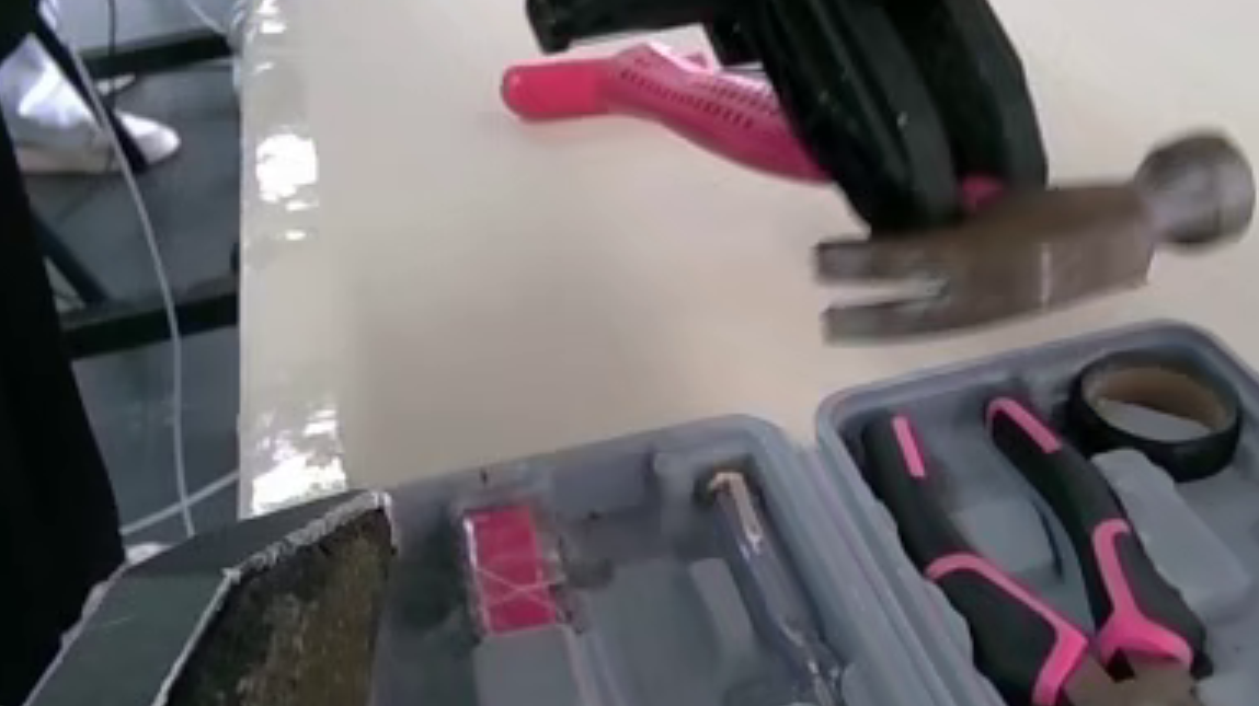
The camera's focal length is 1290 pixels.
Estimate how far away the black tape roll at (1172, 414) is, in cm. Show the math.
True span ~ 4.3 cm
Edge pixels: (1075, 383), (1241, 436)
Span in the image = sqrt((1241 - 1075)**2 + (436 - 383)**2) = 174 px
Distance = focal length * true span / span in the image = 1290 * 4.3 / 174 = 31.9 cm
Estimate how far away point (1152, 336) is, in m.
0.351
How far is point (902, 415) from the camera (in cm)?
33.3
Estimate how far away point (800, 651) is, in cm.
27.9
